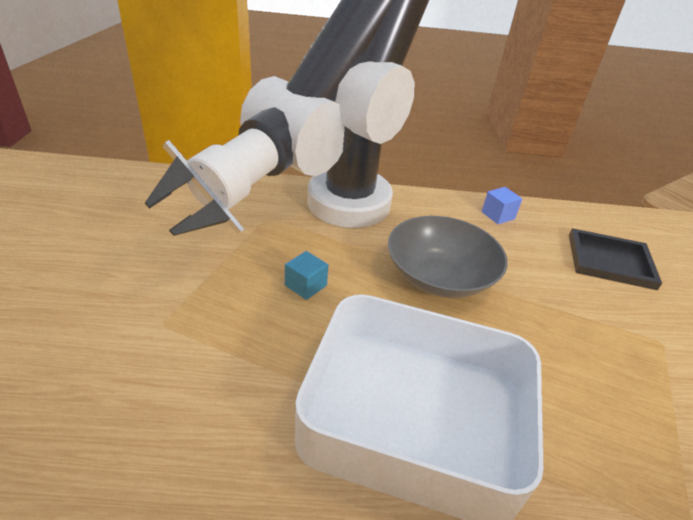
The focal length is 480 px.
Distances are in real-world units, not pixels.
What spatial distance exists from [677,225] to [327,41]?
0.63m

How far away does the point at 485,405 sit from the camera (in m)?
0.48

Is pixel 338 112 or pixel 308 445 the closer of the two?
pixel 308 445

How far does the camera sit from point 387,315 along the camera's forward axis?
0.51 m

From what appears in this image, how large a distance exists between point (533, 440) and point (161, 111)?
1516mm

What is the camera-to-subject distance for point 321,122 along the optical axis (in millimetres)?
591

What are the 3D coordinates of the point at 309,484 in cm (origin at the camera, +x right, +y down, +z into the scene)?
(-3.1, 19.0, 40.8)

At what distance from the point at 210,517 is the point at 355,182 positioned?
448 millimetres

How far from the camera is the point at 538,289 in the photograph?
0.63m

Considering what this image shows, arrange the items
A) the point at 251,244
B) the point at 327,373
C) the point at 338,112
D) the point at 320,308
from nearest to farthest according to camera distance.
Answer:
the point at 327,373, the point at 320,308, the point at 338,112, the point at 251,244

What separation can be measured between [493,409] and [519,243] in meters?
0.30

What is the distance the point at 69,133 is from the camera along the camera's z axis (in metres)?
2.35

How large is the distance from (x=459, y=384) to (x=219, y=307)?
281 millimetres

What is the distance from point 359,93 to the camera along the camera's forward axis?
57.6 centimetres

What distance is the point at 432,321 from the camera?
0.50 m

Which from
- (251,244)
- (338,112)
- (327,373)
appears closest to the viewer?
(327,373)

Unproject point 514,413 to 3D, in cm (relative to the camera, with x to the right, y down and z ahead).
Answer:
(16.6, 15.2, 47.4)

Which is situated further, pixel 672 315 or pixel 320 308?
pixel 672 315

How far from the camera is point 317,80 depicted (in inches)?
23.04

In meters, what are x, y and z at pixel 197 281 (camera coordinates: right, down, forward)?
(-0.183, 0.026, 0.587)

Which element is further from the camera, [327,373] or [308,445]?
[327,373]

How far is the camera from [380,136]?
623 mm

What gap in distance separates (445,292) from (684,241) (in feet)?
1.50
